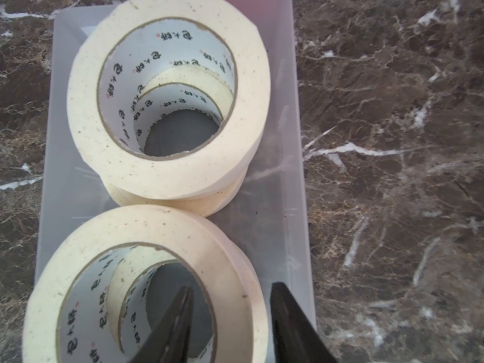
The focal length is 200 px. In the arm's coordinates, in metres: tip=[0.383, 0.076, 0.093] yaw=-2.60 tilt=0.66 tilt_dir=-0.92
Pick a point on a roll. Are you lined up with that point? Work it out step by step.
Roll: pixel (153, 37)
Going straight down, the gripper lands at: (228, 298)
Error right in the image ≈ -0.048 m
Error up in the image ≈ 0.140 m
Image right, in the arm's axes = (cos(yaw), sin(yaw)) = (cos(-2.60), sin(-2.60)) = (-0.857, -0.516)
Image up, in the arm's axes = (-sin(yaw), cos(yaw)) = (0.516, -0.857)
Move = error right × image right + error up × image up = -0.048 × (-0.857, -0.516) + 0.140 × (0.516, -0.857) = (0.113, -0.095) m
Target = tip + move = (0.383, 0.076) + (0.113, -0.095) = (0.496, -0.019) m
Length of the move = √(0.113² + (-0.095)²) = 0.148 m
Lined up (within 0.02 m)? 0.148 ≥ 0.02, so no
